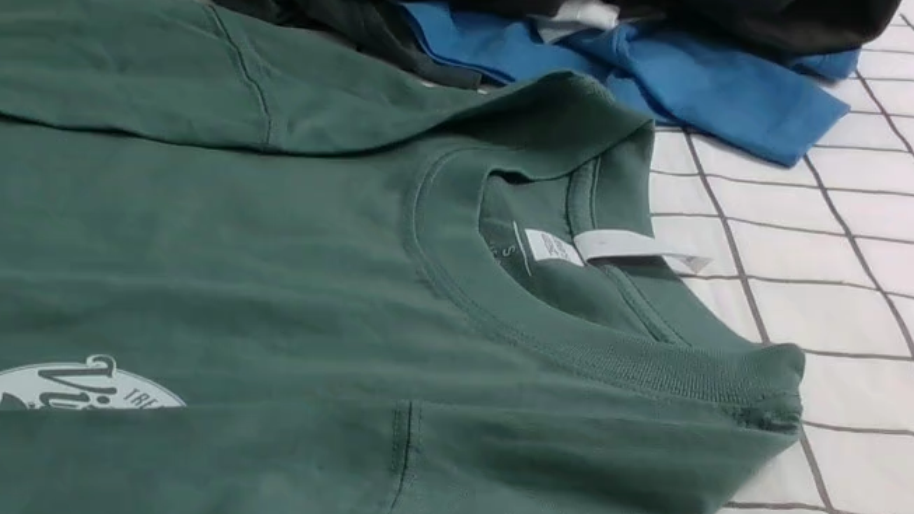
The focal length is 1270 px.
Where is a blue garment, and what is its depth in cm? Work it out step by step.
Position in the image: (680, 76)
Opposite edges: (429, 54), (846, 111)
Apparent span = sqrt((846 - 429)^2 + (111 - 54)^2) = 421 px
Real span: about 18.3 cm
Distance = focal length * real span / apparent span = 1270 * 18.3 / 421 = 55.2 cm
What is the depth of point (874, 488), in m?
0.374
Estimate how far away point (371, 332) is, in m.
0.422
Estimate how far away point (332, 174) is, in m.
0.508
